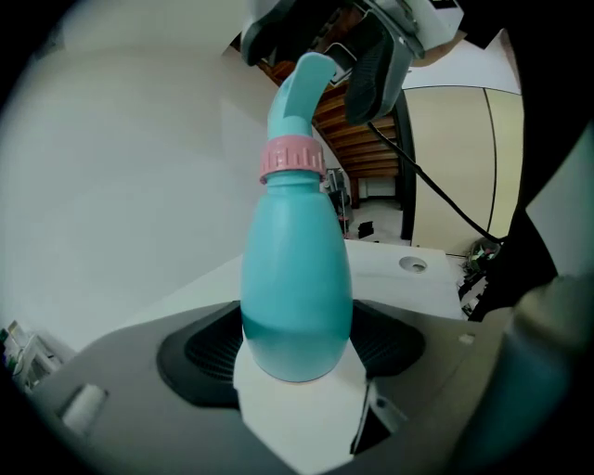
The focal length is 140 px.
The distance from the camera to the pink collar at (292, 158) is 55 mm.
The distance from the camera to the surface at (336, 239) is 64 mm.
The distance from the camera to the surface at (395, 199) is 3423 mm.
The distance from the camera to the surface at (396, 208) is 2985 mm.
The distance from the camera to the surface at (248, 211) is 1193 mm.
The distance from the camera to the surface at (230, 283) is 332 mm.
